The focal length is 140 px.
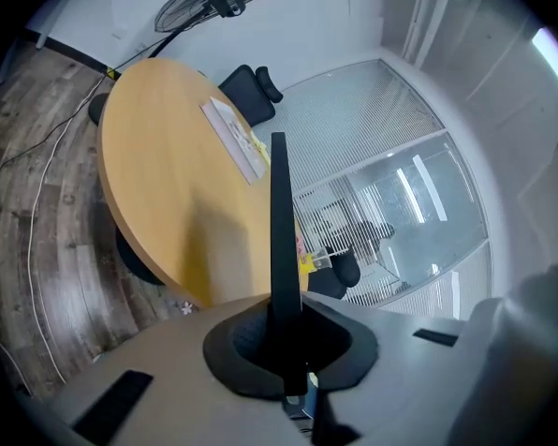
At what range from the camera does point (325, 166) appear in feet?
3.34

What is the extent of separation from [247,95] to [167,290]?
4.959ft

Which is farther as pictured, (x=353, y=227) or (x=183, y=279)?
(x=353, y=227)

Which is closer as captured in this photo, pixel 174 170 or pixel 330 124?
pixel 174 170

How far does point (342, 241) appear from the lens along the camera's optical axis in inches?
39.65

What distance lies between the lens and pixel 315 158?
3.423 ft

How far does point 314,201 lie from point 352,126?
0.73 m

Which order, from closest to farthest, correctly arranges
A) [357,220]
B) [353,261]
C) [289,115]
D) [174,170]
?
[174,170] → [353,261] → [357,220] → [289,115]

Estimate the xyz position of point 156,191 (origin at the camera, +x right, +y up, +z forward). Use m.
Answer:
(-0.144, 0.037, 0.136)

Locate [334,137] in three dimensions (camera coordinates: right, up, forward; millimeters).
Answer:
(449, 702, 996)

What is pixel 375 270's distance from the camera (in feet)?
3.02

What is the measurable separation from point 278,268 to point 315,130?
4.231ft

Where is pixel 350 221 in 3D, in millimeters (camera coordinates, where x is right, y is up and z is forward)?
(539, 11, 989)

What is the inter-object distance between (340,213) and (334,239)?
205 mm

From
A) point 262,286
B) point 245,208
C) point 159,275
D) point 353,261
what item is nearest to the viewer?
point 159,275

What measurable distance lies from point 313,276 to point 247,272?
0.66 metres

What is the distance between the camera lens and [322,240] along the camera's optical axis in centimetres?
104.9

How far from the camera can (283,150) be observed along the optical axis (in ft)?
0.40

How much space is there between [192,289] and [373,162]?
125.4 centimetres

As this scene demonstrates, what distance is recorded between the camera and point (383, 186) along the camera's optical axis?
910mm

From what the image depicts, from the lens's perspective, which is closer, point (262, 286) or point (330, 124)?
point (262, 286)

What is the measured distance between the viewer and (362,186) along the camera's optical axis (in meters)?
0.96

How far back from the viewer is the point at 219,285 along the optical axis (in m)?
0.17
